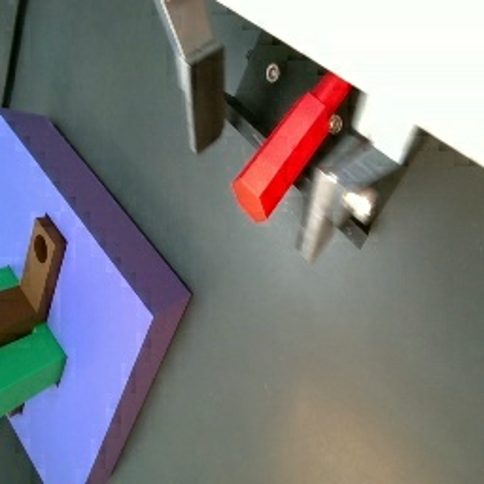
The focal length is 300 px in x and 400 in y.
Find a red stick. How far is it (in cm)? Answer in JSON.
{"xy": [290, 146], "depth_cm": 14.6}
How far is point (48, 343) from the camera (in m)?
0.27
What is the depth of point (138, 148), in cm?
27.7
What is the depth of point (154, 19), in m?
0.25
